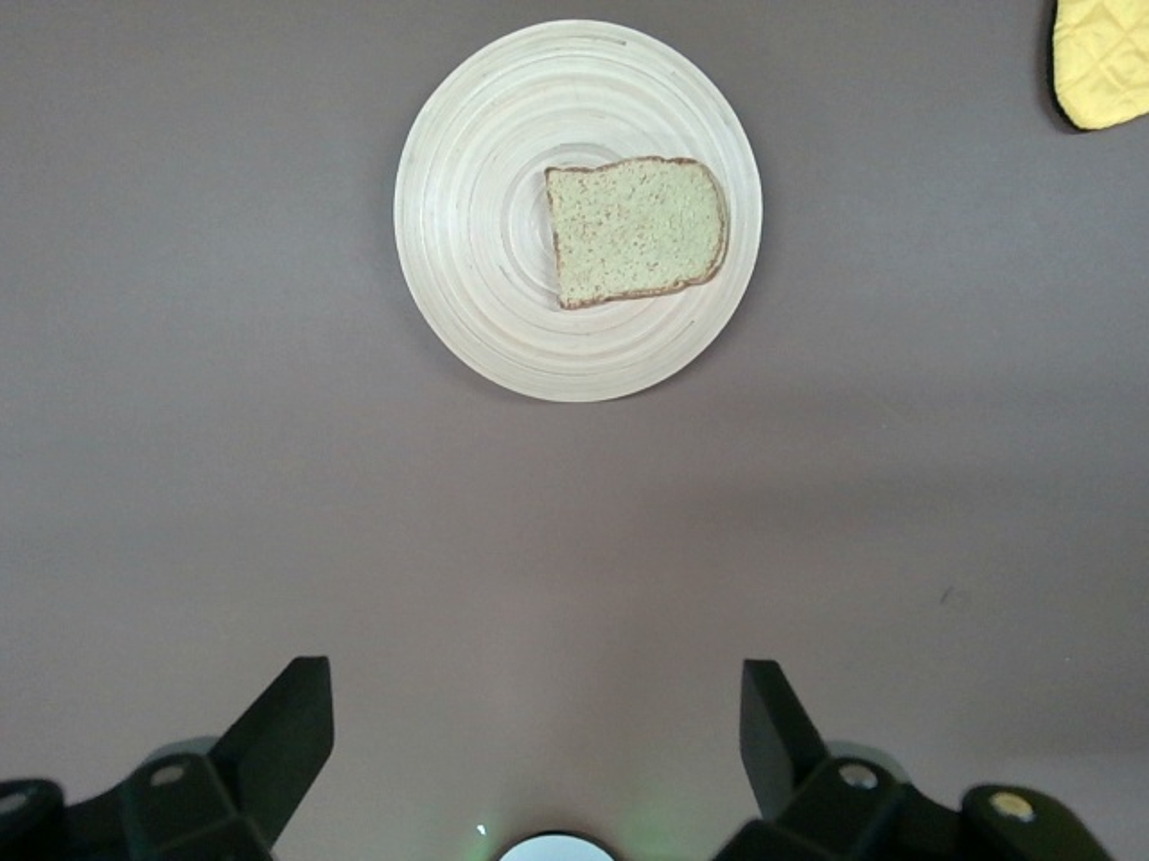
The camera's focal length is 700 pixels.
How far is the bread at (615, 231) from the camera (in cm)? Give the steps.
Actual size ≈ 14.4 cm
Edge pixels: (553, 239), (726, 219)
Size in the image = √((726 − 553)² + (239 − 219)²) = 174 px
Depth = focal length × actual size / size in the image = 700 × 14.4 / 174 = 57.9 cm
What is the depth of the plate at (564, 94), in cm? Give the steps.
Actual size ≈ 30.4 cm
Edge pixels: (445, 80), (709, 344)
Size in the image = √((709 − 445)² + (344 − 80)²) = 373 px
Depth = focal length × actual size / size in the image = 700 × 30.4 / 373 = 57.1 cm
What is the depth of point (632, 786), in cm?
69.9
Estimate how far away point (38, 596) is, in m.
0.677
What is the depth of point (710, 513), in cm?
65.0
